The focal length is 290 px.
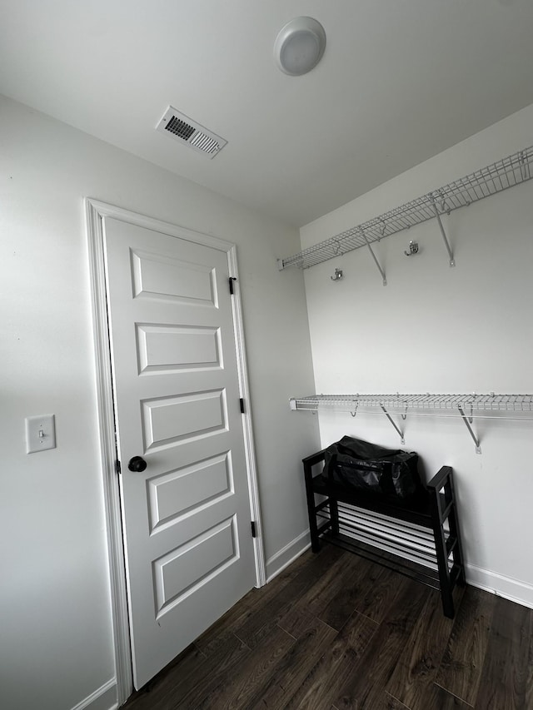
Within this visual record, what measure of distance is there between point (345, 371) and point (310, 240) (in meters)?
1.15

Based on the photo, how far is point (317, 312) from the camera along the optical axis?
96.3 inches

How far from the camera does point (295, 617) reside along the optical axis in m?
1.61

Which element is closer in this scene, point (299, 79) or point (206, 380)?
point (299, 79)

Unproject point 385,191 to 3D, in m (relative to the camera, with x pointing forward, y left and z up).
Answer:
(2.01, -0.83, 1.14)

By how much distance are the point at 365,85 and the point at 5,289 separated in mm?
1748

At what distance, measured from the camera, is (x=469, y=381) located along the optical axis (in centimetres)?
171

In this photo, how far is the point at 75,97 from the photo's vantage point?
1226mm

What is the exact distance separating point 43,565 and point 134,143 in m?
1.95

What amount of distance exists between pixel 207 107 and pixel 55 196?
0.80 metres

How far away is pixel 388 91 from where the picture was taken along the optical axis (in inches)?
52.5

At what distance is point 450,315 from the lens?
1767 millimetres

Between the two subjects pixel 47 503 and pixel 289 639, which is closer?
pixel 47 503

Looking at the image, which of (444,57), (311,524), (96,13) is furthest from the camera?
(311,524)

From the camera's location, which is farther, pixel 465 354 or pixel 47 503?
pixel 465 354

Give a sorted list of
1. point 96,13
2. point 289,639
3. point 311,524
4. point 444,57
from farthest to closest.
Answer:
point 311,524, point 289,639, point 444,57, point 96,13

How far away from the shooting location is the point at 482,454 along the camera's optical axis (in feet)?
5.48

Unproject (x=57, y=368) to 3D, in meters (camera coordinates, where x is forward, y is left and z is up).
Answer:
(1.22, 0.88, -0.06)

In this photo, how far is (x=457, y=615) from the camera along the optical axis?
1520mm

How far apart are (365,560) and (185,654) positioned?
123cm

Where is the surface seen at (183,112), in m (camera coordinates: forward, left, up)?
(1.35, 0.39, 1.13)

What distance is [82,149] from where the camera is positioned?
138 centimetres

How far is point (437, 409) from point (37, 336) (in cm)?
212
